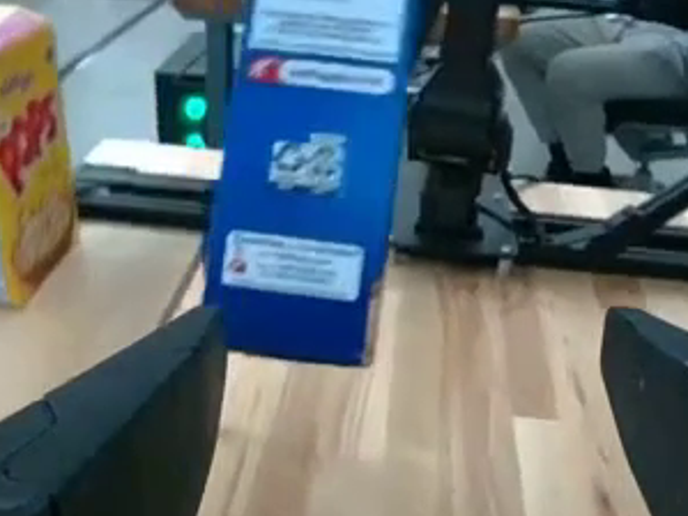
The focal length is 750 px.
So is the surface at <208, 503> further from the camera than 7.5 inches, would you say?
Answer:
Yes.
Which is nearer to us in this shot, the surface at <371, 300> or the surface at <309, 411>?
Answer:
surface at <371, 300>
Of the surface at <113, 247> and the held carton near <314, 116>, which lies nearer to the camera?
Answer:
held carton near <314, 116>
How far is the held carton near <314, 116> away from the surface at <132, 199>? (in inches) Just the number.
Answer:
23.4
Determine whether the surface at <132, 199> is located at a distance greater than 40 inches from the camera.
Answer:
No.
